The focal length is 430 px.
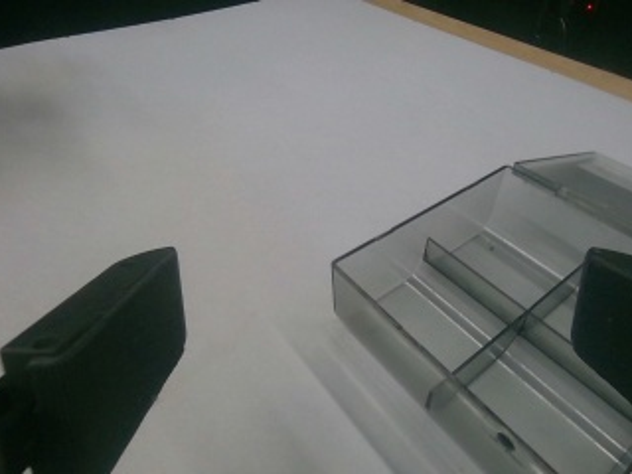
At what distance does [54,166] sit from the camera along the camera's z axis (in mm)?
318

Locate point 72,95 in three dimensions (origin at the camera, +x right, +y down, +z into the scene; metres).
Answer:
(-0.227, -0.132, 0.405)

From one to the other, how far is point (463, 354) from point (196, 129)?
10.64 inches

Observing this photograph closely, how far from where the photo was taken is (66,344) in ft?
0.19

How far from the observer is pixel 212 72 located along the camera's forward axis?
1.439ft

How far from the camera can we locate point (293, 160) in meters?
0.32

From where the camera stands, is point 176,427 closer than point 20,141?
Yes

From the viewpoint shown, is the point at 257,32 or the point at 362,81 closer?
the point at 362,81

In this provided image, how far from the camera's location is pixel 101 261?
0.809 ft

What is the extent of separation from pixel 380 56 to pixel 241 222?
29.4 centimetres

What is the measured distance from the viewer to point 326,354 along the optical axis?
199 millimetres

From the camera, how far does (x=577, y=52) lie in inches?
72.78

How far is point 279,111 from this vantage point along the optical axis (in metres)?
0.38

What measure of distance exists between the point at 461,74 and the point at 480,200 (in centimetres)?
24.8

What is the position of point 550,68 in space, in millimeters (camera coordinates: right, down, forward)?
(258, -186, 461)

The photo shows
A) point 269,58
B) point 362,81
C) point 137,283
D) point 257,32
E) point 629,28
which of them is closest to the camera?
point 137,283

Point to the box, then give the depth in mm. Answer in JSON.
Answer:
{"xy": [467, 297], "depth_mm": 214}

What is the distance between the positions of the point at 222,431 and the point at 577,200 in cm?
19.6
